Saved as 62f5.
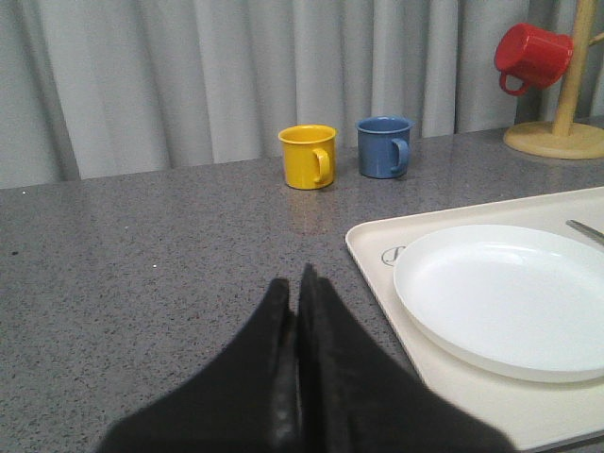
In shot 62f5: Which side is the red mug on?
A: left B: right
B
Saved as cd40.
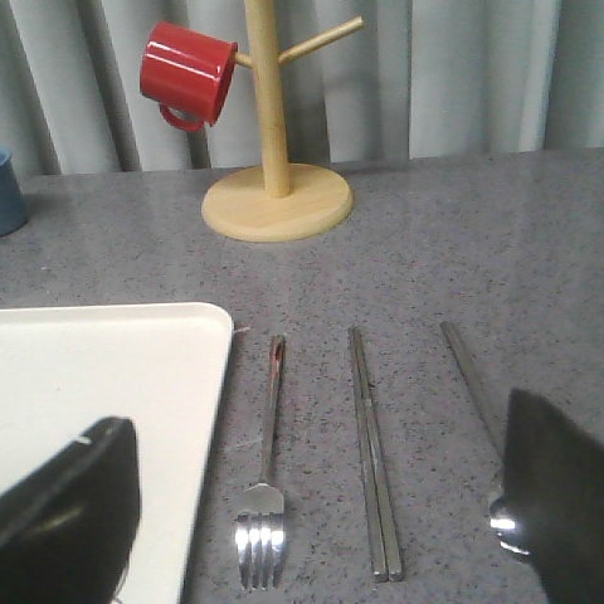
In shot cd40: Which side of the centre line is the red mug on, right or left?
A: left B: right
A
